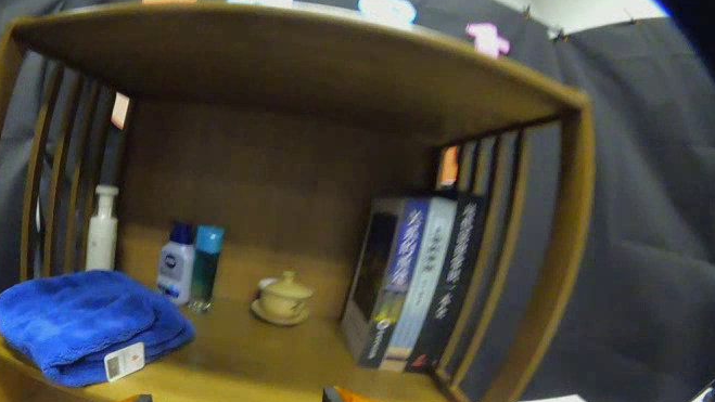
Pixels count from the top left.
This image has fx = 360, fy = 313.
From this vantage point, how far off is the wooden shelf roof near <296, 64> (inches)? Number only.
14.3
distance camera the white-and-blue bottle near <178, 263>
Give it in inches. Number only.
18.7
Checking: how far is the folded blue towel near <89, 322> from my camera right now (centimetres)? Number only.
23.4
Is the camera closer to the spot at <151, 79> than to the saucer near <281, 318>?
Yep
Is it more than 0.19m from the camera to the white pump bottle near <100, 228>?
Yep
